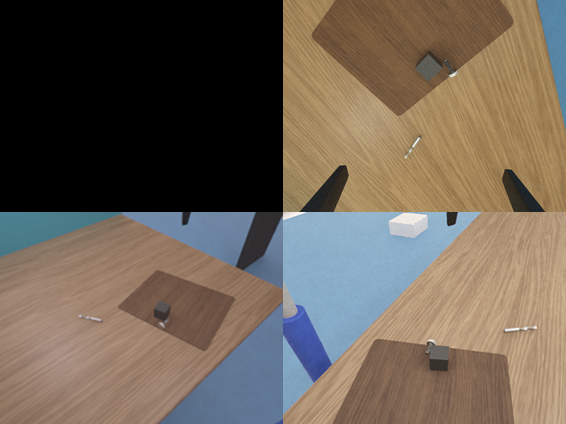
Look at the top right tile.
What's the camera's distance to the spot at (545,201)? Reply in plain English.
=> From where the picture was taken, the spot at (545,201) is about 63.0 cm away.
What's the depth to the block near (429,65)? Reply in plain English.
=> From the viewpoint of this photo, the block near (429,65) is 39.2 cm away.
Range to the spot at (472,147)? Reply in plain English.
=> As far as I can tell, the spot at (472,147) is 54.2 cm from the camera.
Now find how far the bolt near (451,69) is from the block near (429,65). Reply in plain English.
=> The block near (429,65) and the bolt near (451,69) are 5.7 cm apart.
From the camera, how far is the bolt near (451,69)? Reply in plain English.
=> In camera coordinates, the bolt near (451,69) has a depth of 41.9 cm.
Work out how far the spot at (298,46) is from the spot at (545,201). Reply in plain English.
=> The vector from the spot at (298,46) to the spot at (545,201) has a length of 87.1 cm.
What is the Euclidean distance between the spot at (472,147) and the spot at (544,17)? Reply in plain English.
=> Measured in 3D, the distance from the spot at (472,147) to the spot at (544,17) is 106.3 cm.
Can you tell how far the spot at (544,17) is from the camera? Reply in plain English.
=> In camera coordinates, the spot at (544,17) has a depth of 112.9 cm.
